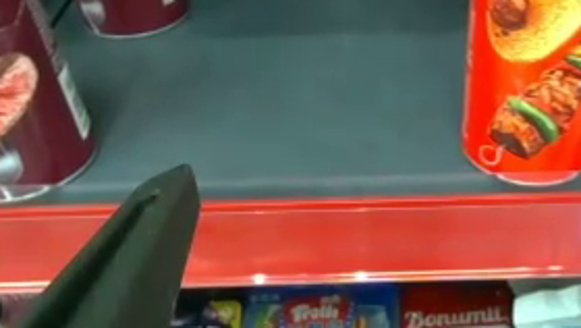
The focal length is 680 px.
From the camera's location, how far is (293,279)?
0.31 m

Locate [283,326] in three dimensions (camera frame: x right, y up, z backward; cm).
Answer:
(-0.5, -16.6, -69.3)

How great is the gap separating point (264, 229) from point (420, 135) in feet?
0.29

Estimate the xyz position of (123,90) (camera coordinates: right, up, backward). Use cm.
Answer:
(-8.7, 3.9, -39.2)

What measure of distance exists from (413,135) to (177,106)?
12.6cm

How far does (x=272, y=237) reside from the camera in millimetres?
305

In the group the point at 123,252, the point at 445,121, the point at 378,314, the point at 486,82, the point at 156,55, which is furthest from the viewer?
the point at 378,314

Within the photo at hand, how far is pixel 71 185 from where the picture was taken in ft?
1.08

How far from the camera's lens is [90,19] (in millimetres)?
442

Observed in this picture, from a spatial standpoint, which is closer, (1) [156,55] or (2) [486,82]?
(2) [486,82]

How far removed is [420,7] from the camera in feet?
1.42

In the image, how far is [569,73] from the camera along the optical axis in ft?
0.83

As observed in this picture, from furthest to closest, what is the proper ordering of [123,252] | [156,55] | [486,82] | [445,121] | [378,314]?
[378,314], [156,55], [445,121], [486,82], [123,252]

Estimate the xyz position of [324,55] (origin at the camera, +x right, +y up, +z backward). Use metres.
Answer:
(0.021, 0.062, -0.397)

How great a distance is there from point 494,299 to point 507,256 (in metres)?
0.43

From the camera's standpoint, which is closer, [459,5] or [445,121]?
[445,121]

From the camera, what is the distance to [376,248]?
298 millimetres

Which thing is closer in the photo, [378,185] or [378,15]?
[378,185]

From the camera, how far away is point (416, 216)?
0.29 m

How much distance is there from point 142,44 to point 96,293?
34.8 centimetres

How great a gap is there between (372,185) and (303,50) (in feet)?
0.42

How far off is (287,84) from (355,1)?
4.07 inches

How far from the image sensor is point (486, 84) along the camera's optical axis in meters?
0.28
